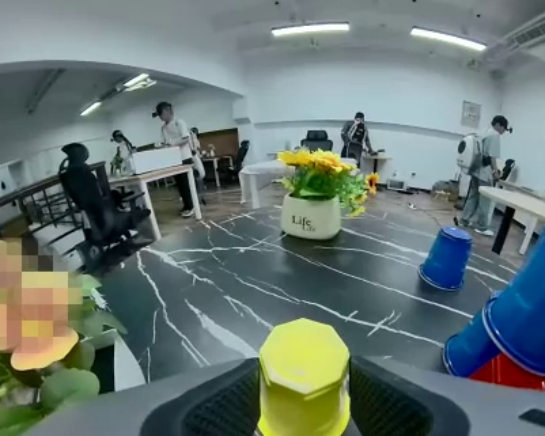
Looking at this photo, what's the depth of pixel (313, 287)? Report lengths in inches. 10.2 inches
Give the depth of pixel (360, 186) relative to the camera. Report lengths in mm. 327 millimeters
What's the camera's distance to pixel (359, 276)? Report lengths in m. 0.275 meters
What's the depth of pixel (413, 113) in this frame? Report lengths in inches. 153.2 inches
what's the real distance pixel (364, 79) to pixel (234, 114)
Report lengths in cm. 312.7 centimeters
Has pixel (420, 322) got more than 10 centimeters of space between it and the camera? yes
